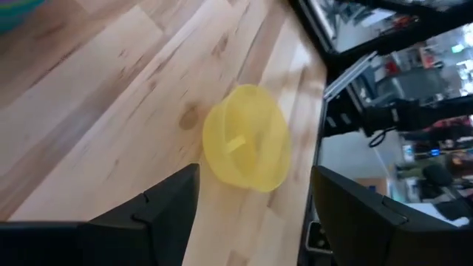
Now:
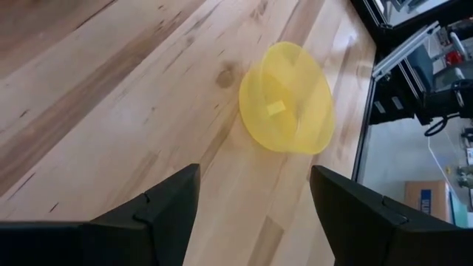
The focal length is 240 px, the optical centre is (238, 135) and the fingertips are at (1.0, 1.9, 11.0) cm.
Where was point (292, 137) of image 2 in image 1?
[253, 171]
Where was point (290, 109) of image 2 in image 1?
[250, 142]
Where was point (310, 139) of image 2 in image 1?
[269, 173]
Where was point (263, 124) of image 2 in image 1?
[226, 160]
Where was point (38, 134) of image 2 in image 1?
out of view
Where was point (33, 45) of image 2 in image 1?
out of view
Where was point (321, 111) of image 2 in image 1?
[279, 142]
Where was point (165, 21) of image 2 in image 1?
[126, 68]
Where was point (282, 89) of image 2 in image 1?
[243, 124]
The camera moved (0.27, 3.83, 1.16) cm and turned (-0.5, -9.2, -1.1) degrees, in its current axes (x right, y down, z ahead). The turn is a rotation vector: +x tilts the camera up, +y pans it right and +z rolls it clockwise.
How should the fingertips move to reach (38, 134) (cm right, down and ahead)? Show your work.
Match in image 1: out of view, so can't triangulate
Depth ≈ 14.3 cm
Right of the camera ≈ -12.1 cm
Down from the camera ≈ 0.0 cm
From the fingertips = (right, down, depth) - fingertips = (-12.1, 0.0, 14.3) - (1.0, 1.9, 11.0) = (-13.1, -1.9, 3.3) cm
Between the fingers? no
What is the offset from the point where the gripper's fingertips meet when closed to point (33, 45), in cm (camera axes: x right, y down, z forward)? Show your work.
Match in image 1: out of view, so can't triangulate
Depth ≈ 14.8 cm
Right of the camera ≈ -12.8 cm
Down from the camera ≈ -5.6 cm
From the fingertips = (right, down, depth) - fingertips = (-12.8, -5.6, 14.8) - (1.0, 1.9, 11.0) = (-13.8, -7.5, 3.8) cm
Between the fingers? no
